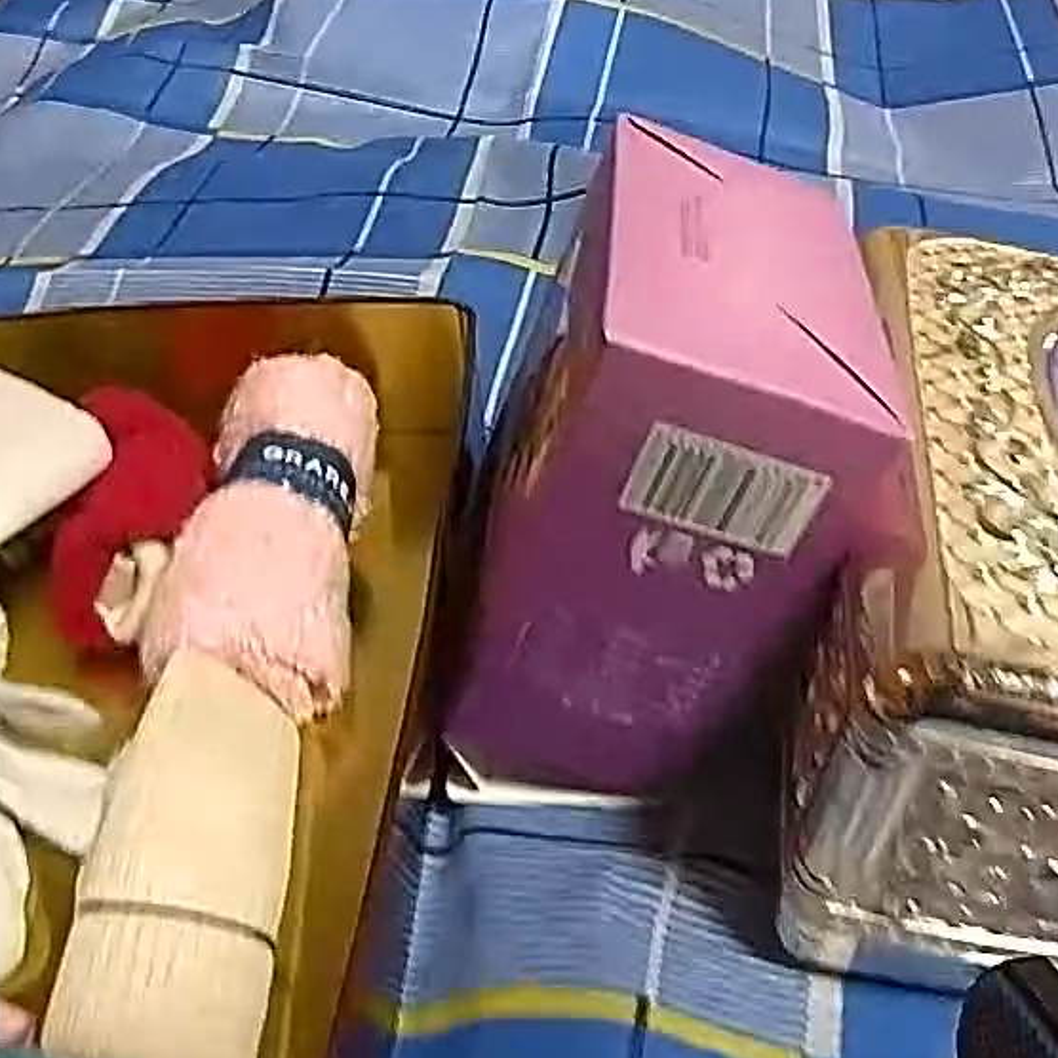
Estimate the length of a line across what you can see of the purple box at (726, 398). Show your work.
True size ≈ 14.9 cm
Edges: (598, 788), (798, 180)
Size in pixels = √((798 - 598)² + (788 - 180)²) = 640 px
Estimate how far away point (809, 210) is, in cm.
24.7
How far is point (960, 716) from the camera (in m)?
0.183
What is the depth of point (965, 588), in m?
0.190
